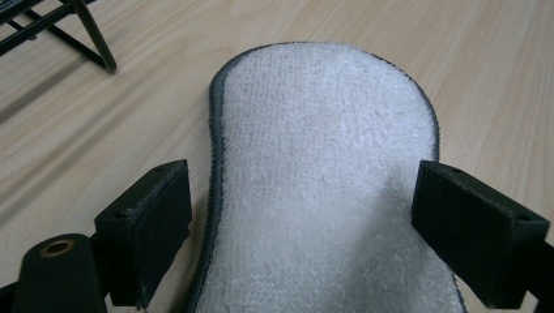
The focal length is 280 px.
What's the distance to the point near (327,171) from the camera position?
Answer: Approximately 9.6 centimetres
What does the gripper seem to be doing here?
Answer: Getting ready to grasp the pad
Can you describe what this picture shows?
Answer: A pale, fuzzy pad with dark edging lies on a light wood-grain surface between two black gripper jaws, with part of a black wire object in the top left corner.
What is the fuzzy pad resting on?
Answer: It is lying on a light wood-grain surface.
